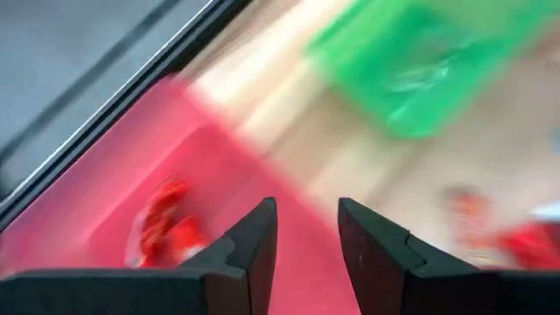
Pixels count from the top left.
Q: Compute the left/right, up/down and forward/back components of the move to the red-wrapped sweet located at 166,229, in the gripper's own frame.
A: 11.2 centimetres to the left, then 8.6 centimetres down, then 11.5 centimetres forward
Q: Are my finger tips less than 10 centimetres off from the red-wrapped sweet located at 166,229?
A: no
